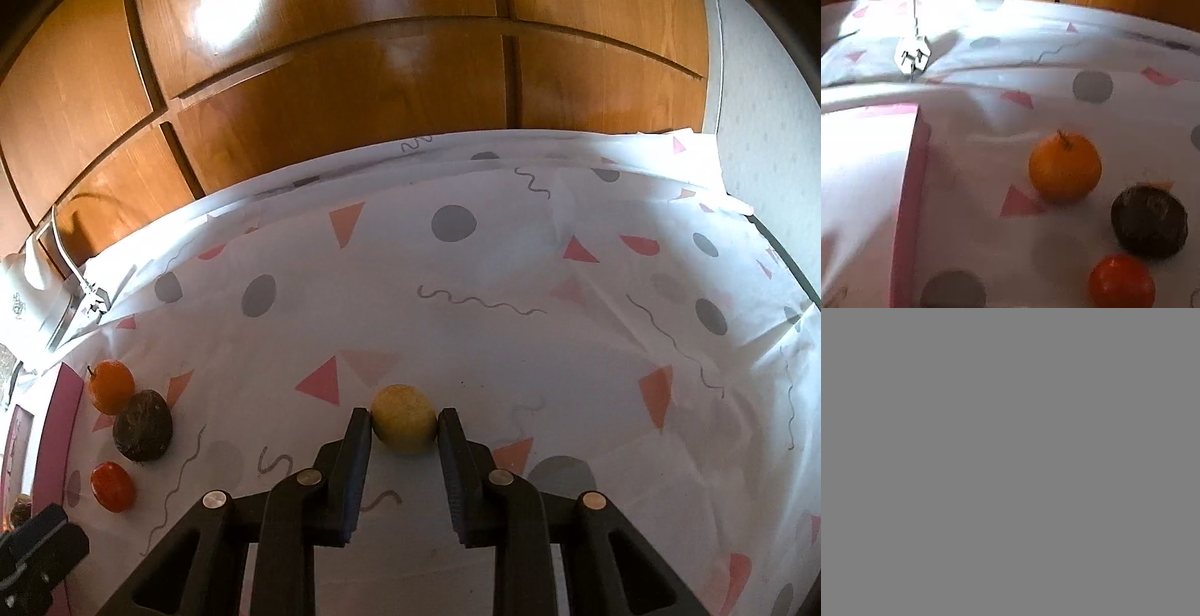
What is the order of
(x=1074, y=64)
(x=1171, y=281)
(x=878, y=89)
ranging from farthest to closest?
1. (x=1074, y=64)
2. (x=878, y=89)
3. (x=1171, y=281)

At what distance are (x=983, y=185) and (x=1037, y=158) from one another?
0.037m

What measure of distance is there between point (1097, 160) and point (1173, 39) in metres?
0.267

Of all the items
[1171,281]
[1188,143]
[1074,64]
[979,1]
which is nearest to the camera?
[1171,281]

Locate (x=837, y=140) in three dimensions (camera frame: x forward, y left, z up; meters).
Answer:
(0.215, 0.117, 0.014)

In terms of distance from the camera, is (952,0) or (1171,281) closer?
(1171,281)

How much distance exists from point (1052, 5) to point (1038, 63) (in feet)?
0.325

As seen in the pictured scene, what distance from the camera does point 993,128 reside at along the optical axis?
0.241m

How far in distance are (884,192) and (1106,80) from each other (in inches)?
7.08

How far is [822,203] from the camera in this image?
0.628 ft

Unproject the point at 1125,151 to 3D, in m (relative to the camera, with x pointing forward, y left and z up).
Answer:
(0.233, -0.078, 0.003)

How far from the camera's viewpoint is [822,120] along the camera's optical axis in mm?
209

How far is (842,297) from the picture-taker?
5.81 inches

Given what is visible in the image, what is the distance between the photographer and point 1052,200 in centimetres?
19.0

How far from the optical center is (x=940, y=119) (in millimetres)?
243

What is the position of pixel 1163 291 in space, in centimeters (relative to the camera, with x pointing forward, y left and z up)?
(15.2, -7.5, -6.8)

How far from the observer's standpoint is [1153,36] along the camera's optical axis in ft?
1.205

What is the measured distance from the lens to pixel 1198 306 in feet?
0.476

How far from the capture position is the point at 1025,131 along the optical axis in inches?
9.49

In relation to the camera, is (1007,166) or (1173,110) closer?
(1007,166)

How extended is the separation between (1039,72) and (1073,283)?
0.174 meters

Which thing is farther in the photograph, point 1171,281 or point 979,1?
point 979,1

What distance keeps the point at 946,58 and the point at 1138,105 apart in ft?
0.594
